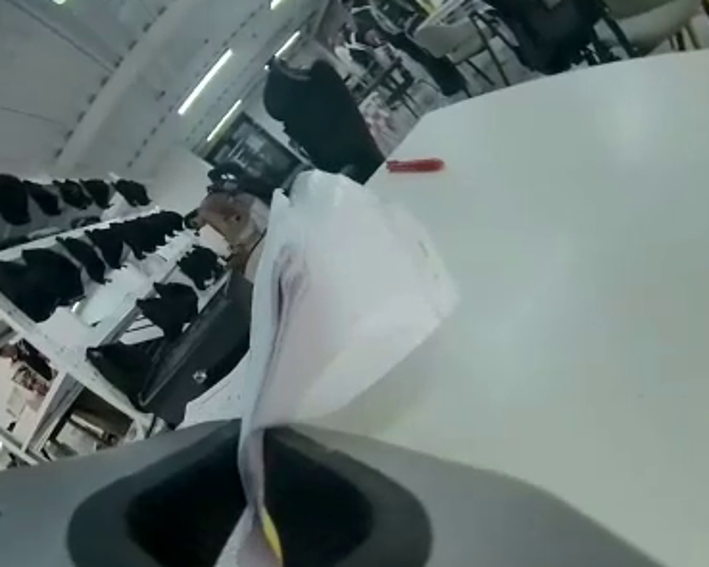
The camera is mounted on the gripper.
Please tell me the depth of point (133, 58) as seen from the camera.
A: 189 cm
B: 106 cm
A
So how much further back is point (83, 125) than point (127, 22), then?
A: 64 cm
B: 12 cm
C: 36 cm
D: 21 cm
C
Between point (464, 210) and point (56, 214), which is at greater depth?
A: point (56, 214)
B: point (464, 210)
A
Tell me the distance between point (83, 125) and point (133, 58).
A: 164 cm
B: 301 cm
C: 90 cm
C
